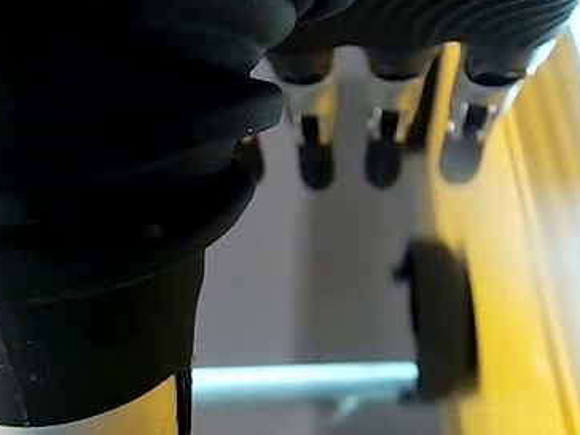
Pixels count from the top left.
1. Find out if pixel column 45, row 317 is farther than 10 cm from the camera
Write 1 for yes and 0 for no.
0
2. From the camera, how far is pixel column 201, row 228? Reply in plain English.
Measured from the camera, pixel column 201, row 228 is 6.6 cm away.
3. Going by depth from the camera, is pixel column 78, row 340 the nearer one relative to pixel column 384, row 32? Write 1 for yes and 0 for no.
1
